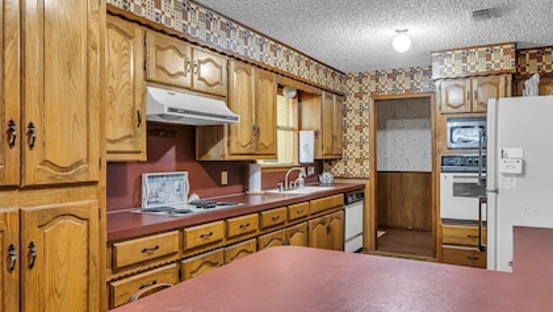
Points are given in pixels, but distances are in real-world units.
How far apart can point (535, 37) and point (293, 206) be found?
278 centimetres

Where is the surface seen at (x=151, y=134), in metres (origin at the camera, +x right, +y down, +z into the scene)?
(-0.88, -0.15, 2.96)

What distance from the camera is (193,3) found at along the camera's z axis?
299 centimetres

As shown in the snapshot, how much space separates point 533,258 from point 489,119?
129 cm

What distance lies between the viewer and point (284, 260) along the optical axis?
1.40 metres

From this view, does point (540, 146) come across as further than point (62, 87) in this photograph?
Yes

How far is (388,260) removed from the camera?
133 centimetres

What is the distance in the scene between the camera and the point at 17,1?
158cm

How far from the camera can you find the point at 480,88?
383 centimetres

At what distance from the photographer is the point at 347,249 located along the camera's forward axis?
4.52 meters

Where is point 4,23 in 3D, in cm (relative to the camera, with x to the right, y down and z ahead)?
(-95, -47, 154)

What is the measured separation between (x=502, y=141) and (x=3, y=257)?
8.21 ft

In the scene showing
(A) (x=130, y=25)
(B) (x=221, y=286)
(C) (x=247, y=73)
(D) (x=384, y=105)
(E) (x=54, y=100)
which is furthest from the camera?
(D) (x=384, y=105)

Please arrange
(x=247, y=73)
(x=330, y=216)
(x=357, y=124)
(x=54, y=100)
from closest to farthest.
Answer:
(x=54, y=100)
(x=247, y=73)
(x=330, y=216)
(x=357, y=124)

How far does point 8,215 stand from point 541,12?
3.55 meters

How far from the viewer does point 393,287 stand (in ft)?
3.53

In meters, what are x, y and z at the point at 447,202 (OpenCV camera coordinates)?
(1.78, 0.48, 3.84)

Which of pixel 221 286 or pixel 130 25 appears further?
pixel 130 25

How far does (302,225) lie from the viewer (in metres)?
3.62

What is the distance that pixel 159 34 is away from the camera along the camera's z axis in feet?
8.75

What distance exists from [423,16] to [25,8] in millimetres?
2629

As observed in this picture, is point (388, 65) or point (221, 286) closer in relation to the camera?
point (221, 286)

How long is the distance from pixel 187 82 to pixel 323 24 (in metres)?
1.29
